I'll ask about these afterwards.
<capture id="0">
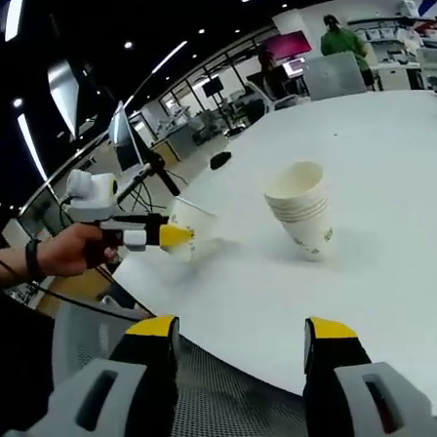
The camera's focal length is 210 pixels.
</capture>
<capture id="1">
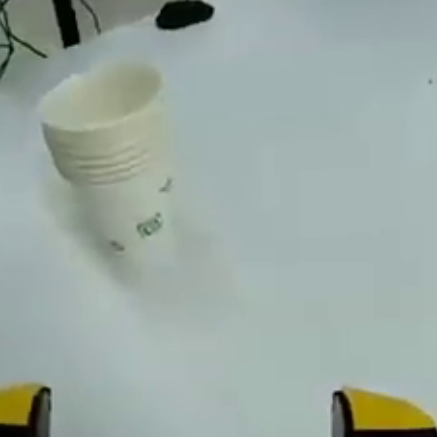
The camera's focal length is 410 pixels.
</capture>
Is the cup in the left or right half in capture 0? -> Right.
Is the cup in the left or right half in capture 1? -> Left.
